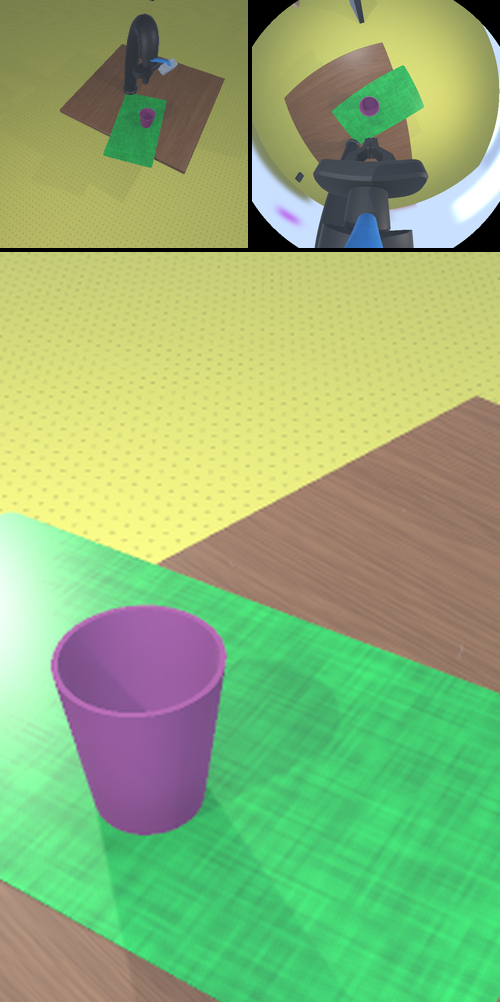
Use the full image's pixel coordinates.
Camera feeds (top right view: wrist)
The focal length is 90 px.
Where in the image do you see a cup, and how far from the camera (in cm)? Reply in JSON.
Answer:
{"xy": [369, 106], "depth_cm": 44.2}

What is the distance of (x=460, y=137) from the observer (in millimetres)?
1305

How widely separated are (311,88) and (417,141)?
4.682 ft

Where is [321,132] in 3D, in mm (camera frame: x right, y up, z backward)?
(-340, -51, -498)

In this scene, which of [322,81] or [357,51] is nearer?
[357,51]

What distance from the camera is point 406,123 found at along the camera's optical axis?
48.5 cm

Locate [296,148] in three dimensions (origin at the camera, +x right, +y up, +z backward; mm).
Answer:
(-1656, -503, -1335)

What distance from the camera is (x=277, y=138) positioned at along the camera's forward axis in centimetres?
126.4

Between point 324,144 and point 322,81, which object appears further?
point 324,144

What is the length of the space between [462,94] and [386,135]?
5.213 feet

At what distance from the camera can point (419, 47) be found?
76.8 cm

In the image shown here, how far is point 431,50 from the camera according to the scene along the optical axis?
76.7cm

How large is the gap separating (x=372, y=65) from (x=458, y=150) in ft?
7.930

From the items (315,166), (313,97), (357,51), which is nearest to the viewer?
(357,51)

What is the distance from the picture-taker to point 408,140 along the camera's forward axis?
1.734 ft

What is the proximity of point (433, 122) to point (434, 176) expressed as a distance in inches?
66.27

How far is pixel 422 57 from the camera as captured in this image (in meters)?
0.826

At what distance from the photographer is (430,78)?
3.053 ft
